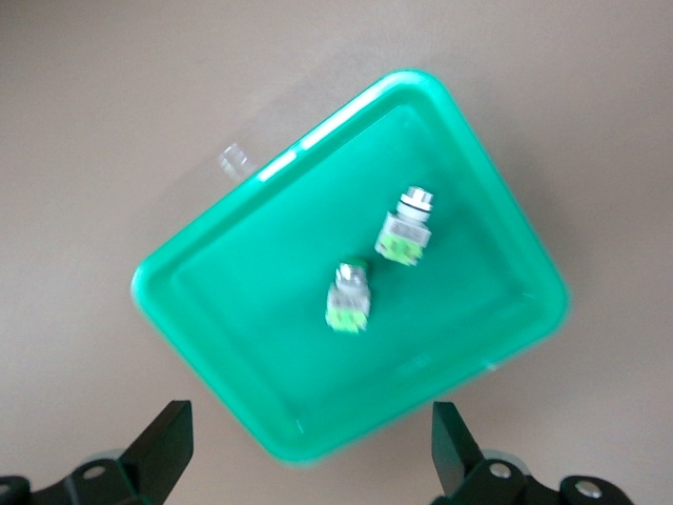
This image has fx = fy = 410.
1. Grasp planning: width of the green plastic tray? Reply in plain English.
322 mm, roughly.
